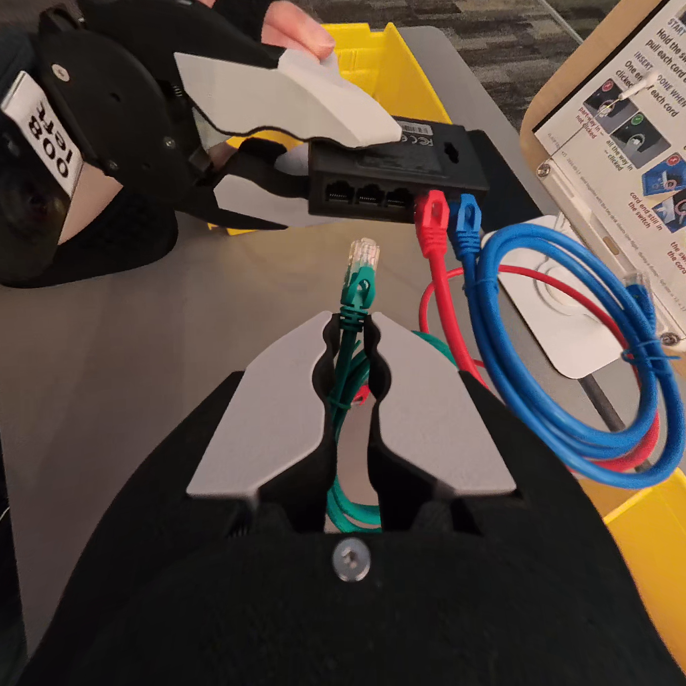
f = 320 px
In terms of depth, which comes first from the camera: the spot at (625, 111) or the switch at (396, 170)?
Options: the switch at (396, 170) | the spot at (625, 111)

the switch at (396, 170)

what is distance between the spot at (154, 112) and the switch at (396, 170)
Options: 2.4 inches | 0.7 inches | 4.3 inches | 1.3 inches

4.3 inches

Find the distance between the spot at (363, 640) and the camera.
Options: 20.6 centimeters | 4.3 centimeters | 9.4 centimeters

4.3 centimeters

